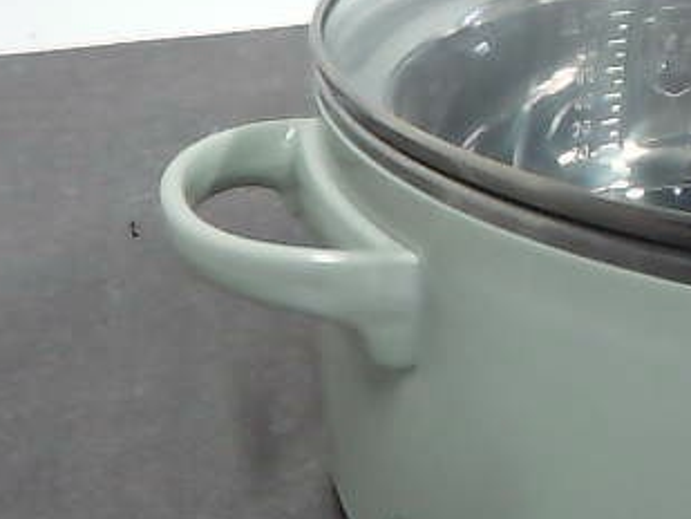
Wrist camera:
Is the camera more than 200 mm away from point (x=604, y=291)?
no
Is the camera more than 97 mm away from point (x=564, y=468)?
yes
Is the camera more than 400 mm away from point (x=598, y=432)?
no
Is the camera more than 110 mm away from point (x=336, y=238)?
yes
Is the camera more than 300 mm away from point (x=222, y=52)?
yes
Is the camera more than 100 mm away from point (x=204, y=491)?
yes
